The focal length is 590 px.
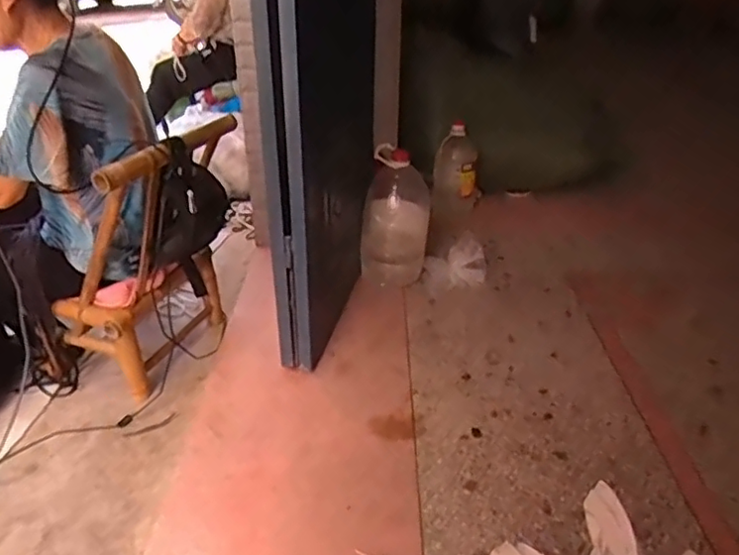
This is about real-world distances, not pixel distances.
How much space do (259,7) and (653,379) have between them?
1.206 m

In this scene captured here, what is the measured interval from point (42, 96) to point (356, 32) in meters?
0.882

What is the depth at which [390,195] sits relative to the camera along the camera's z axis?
173.9 cm

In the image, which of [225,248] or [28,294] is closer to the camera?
[28,294]

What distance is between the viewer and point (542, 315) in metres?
1.756

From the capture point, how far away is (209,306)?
164.4 cm

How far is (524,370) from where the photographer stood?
1499 millimetres

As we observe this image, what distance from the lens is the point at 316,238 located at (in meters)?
1.638

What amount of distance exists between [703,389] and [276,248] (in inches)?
42.38

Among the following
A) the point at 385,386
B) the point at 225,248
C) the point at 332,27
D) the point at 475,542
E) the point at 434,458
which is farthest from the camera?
the point at 225,248

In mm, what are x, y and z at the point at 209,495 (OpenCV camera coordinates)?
(-308, 419, 1142)

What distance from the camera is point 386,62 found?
7.499ft

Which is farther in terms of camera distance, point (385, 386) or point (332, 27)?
point (332, 27)

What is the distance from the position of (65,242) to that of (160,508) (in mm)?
596

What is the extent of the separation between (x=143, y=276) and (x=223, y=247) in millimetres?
859

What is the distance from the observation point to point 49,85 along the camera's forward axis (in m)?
1.085

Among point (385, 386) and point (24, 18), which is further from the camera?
point (385, 386)

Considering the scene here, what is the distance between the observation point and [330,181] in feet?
5.577

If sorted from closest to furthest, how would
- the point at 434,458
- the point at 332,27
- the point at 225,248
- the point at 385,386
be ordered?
1. the point at 434,458
2. the point at 385,386
3. the point at 332,27
4. the point at 225,248

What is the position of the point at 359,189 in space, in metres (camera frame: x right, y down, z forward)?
(-0.031, -0.257, 1.740)

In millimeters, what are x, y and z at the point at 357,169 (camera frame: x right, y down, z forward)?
(-36, -312, 1719)

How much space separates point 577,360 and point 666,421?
0.846 feet

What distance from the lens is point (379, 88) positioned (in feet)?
7.730
